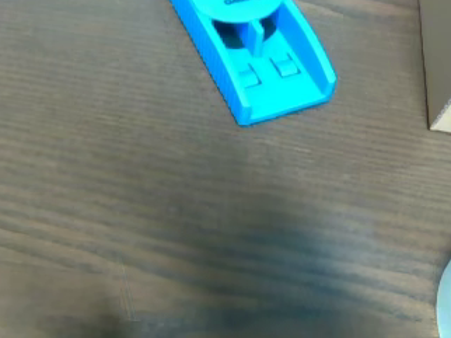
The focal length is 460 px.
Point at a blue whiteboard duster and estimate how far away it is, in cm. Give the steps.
Position in the image: (259, 49)
Opposite edges: (198, 52), (292, 1)
Size in the image = √((292 - 198)² + (52 - 1)²) = 107 px
Physical size ≈ 5.4 cm
Distance from the camera = focal length · physical size / size in the image = 460 · 5.4 / 107 = 23.2 cm
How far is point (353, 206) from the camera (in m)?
0.21
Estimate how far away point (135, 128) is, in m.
0.22
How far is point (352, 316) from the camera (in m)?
0.18
